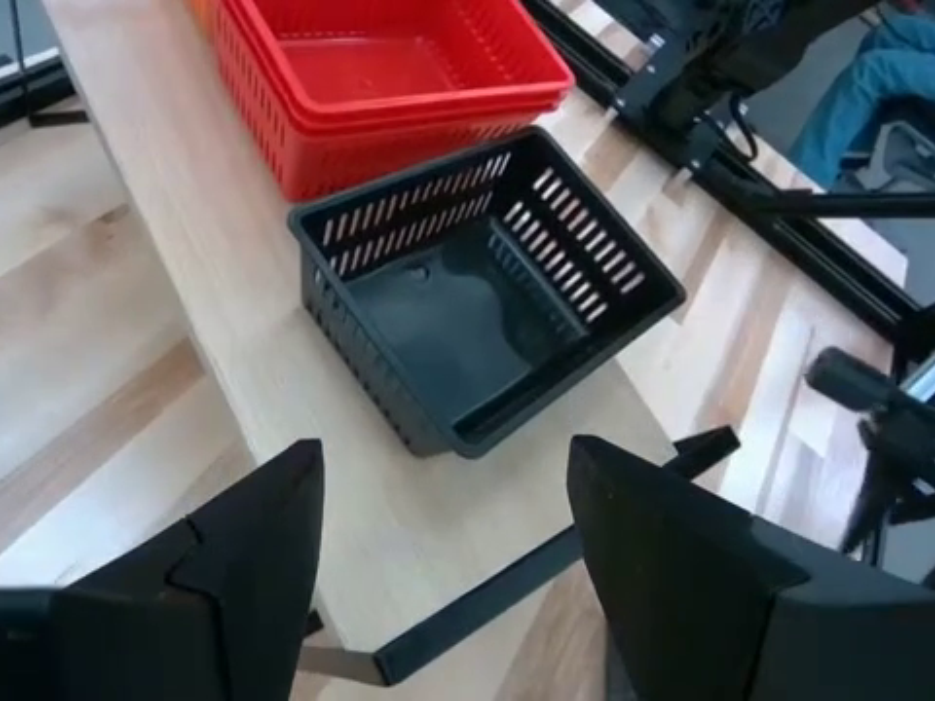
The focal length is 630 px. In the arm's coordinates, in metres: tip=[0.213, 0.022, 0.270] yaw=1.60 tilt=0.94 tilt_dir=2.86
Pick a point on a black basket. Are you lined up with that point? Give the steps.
Black basket: at (487, 283)
Going straight down, the gripper lands at: (206, 640)
Error right in the picture ≈ 0.098 m
Error up in the picture ≈ 0.157 m
Picture right, in the arm's axes = (cos(yaw), sin(yaw)) = (cos(1.60), sin(1.60)) = (-0.029, 1.000)
Picture up, in the arm's axes = (-sin(yaw), cos(yaw)) = (-1.000, -0.029)
Move = error right × picture right + error up × picture up = 0.098 × (-0.029, 1.000) + 0.157 × (-1.000, -0.029) = (-0.160, 0.093) m
Target = tip + move = (0.213, 0.022) + (-0.160, 0.093) = (0.053, 0.115) m
Length of the move = √((-0.160)² + 0.093²) = 0.185 m
Lined up (within 0.02 m)? 0.185 ≥ 0.02, so no
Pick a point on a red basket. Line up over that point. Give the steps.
Red basket: at (378, 117)
Going straight down, the gripper lands at: (206, 640)
Error right in the picture ≈ 0.012 m
Error up in the picture ≈ 0.173 m
Picture right, in the arm's axes = (cos(yaw), sin(yaw)) = (cos(1.60), sin(1.60)) = (-0.029, 1.000)
Picture up, in the arm's axes = (-sin(yaw), cos(yaw)) = (-1.000, -0.029)
Move = error right × picture right + error up × picture up = 0.012 × (-0.029, 1.000) + 0.173 × (-1.000, -0.029) = (-0.173, 0.007) m
Target = tip + move = (0.213, 0.022) + (-0.173, 0.007) = (0.040, 0.029) m
Length of the move = √((-0.173)² + 0.007²) = 0.173 m
Lined up before the move (within 0.02 m)? 0.173 ≥ 0.02, so no
